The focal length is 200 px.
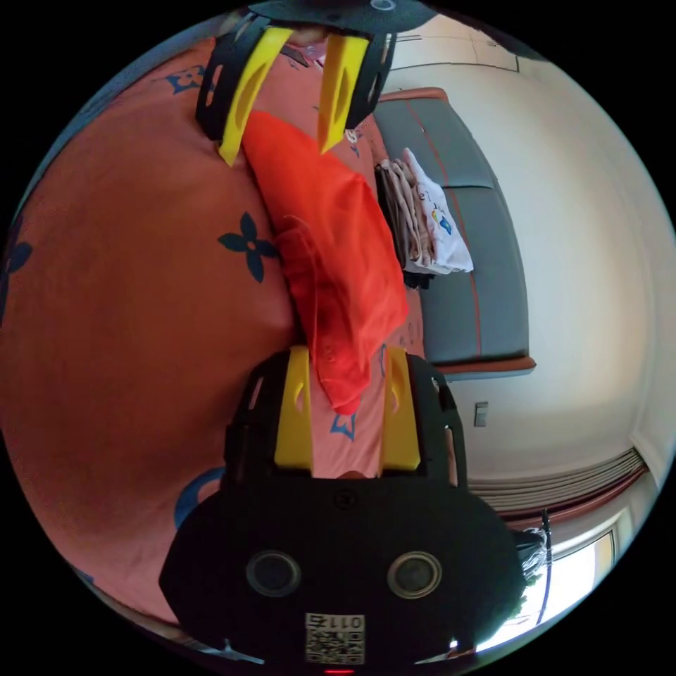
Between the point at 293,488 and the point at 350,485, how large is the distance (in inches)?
0.63

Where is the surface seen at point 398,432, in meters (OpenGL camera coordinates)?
(0.024, -0.033, -0.068)

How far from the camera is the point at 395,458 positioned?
6.0 cm

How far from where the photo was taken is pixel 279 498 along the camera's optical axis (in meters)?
0.044

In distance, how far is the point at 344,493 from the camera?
4.6cm

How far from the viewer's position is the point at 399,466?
5.7cm

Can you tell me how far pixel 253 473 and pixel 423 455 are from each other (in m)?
0.058

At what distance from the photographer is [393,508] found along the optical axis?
0.134ft

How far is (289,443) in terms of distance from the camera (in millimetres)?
65

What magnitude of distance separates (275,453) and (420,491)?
48 mm

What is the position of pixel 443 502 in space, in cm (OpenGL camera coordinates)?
(3.1, -4.4, -4.0)

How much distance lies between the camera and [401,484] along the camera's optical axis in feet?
0.153

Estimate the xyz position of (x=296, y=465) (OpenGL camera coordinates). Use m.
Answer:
(-0.013, -0.040, -0.059)

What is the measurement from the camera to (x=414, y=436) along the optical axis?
0.216 feet

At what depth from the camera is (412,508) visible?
40 millimetres
